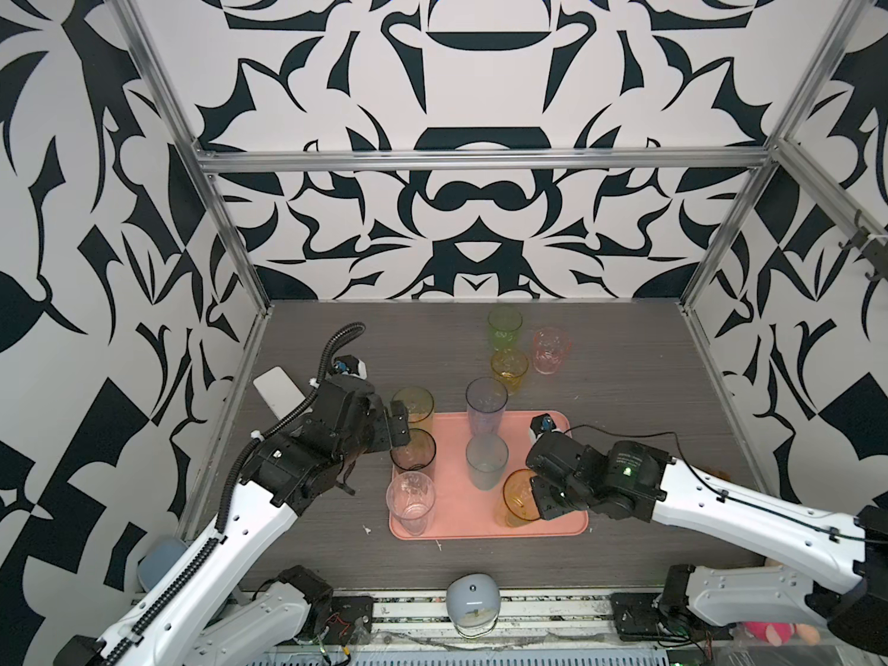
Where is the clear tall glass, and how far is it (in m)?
(411, 494), 0.828 m
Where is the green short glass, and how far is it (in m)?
(505, 321), 1.077 m
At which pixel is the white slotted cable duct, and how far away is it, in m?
(509, 663), 0.717 m
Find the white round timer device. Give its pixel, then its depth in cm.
(474, 599), 69.8 cm
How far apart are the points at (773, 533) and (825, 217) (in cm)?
63.8
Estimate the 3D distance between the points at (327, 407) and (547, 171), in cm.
73.7
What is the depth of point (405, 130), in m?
0.927
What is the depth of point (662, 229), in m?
1.119
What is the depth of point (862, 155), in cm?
75.6
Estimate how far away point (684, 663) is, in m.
0.732
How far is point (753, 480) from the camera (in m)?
0.927
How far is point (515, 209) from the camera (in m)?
1.077
